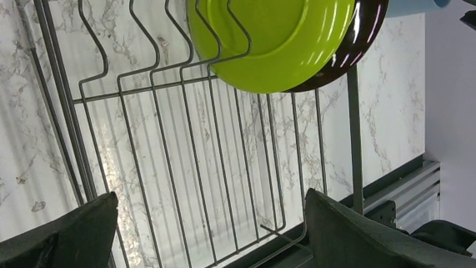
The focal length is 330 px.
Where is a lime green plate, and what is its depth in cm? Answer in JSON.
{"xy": [293, 2], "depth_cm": 25.1}
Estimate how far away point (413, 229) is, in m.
0.67
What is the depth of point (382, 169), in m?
0.57
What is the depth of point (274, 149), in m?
0.41
